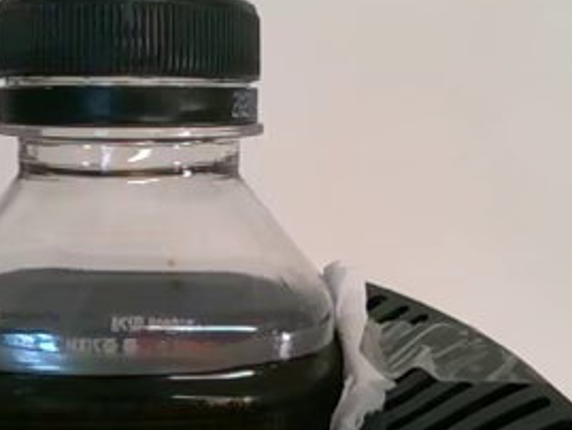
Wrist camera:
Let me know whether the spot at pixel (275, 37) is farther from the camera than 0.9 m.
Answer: no
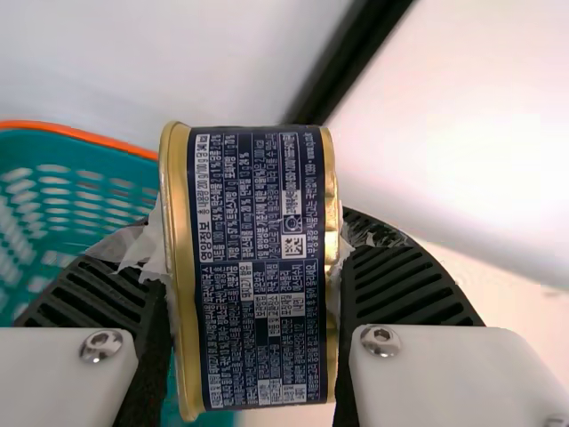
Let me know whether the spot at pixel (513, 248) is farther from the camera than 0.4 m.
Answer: yes
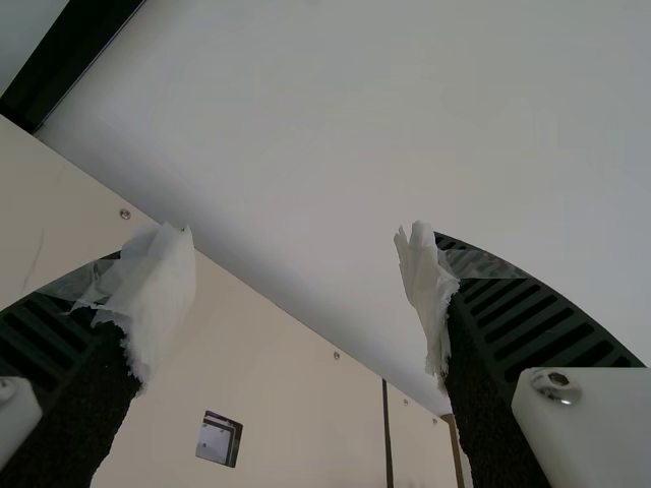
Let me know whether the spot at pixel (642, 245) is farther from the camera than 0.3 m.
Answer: yes
